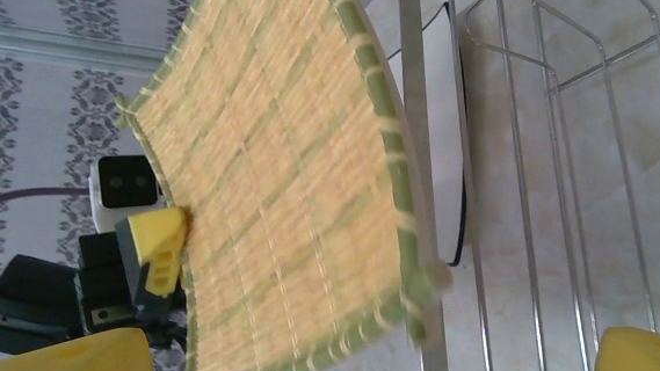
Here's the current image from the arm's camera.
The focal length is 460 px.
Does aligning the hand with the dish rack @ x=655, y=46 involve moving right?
Yes

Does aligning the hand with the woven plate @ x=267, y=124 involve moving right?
No

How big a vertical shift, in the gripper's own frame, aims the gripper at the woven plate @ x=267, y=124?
0.001 m up

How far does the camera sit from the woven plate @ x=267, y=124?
0.218 m

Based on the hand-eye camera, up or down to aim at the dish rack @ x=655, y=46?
Up

